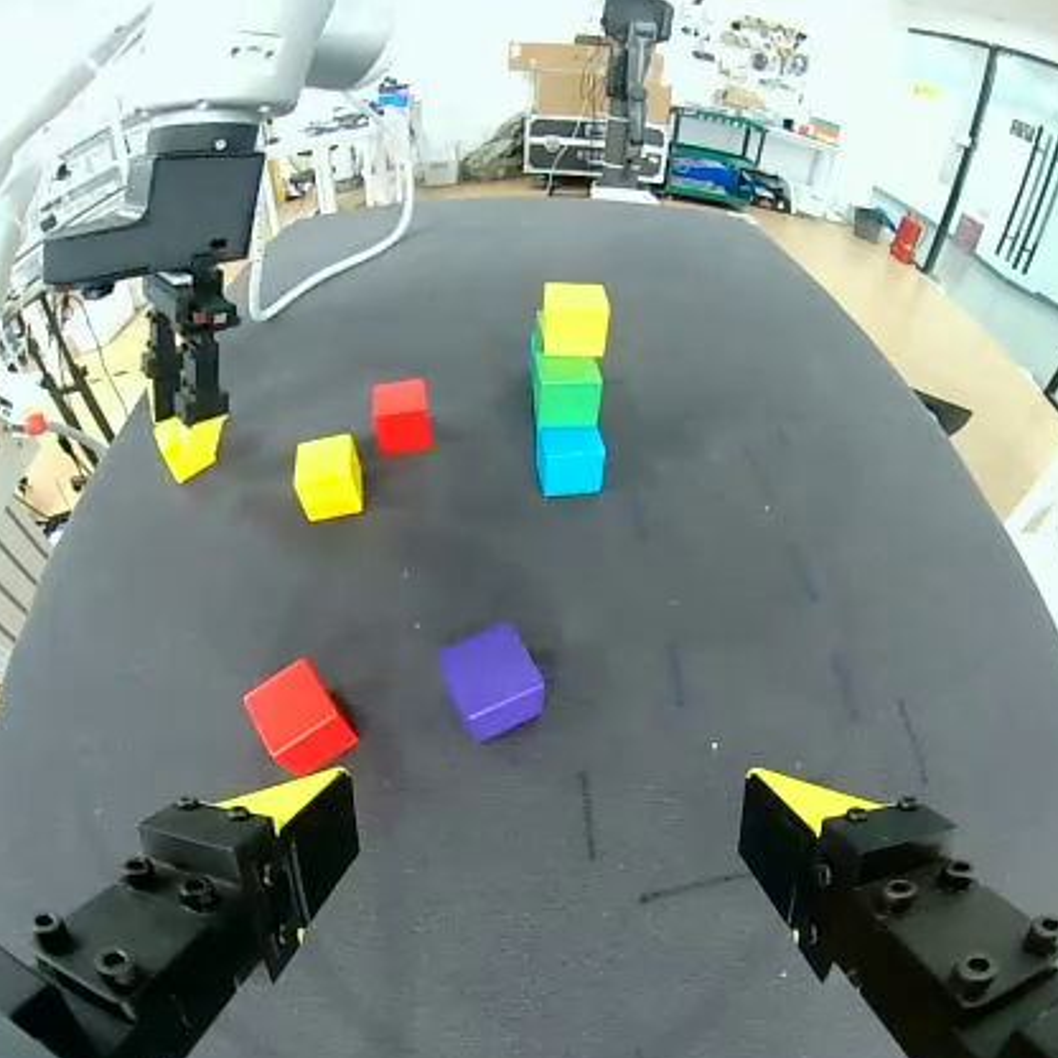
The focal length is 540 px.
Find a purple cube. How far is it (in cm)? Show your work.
Pixel: (497, 690)
Opposite edges: (456, 700), (533, 661)
Span in the image = sqrt((533 - 456)^2 + (700 - 661)^2) = 86 px
Physical span ≈ 3.1 cm
Distance = focal length * physical span / span in the image = 540 * 3.1 / 86 = 19.5 cm
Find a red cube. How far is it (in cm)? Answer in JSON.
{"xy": [306, 733], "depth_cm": 17.0}
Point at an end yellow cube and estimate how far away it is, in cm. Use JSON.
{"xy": [186, 448], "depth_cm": 26.3}
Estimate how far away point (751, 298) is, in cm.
45.4
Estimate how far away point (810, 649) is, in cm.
23.6
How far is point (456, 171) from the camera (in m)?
3.116
